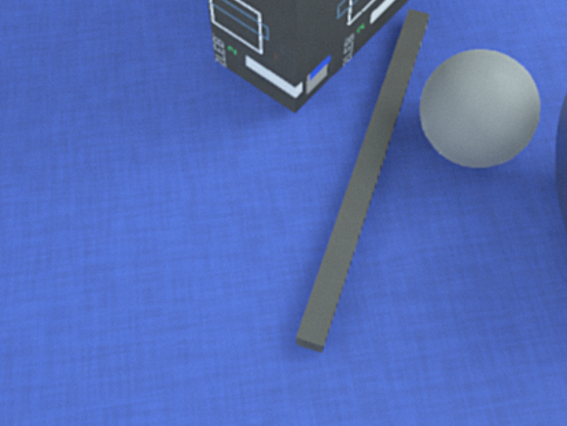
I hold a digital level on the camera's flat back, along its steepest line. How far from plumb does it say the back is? approximately 62°
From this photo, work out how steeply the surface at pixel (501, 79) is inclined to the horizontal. approximately 11°
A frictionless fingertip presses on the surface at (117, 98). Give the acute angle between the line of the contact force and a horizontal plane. approximately 90°
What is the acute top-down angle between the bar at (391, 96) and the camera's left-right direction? approximately 71°
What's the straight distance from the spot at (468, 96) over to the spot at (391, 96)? approximately 5 centimeters
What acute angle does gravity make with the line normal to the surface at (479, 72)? approximately 10°
